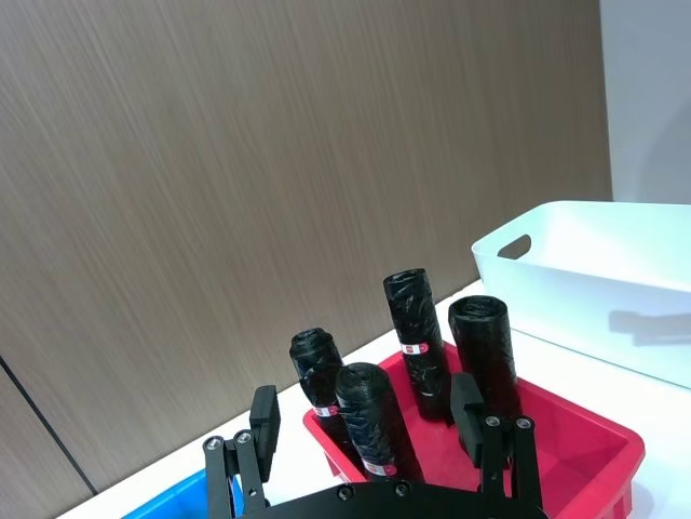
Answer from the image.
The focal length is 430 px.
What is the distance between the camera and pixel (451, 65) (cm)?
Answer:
The distance from the camera to pixel (451, 65) is 63 centimetres.
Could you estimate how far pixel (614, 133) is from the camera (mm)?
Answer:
Pixel (614, 133) is at a depth of 795 millimetres.
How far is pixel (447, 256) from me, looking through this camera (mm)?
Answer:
Looking through the camera, pixel (447, 256) is about 683 millimetres away.
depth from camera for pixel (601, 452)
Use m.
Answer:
Relative to the camera, pixel (601, 452) sits at a depth of 0.32 metres.
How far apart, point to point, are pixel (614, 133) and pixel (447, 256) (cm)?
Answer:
As the crow flies, pixel (614, 133) to pixel (447, 256) is 43 centimetres.
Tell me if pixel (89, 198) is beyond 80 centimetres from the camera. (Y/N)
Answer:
N.
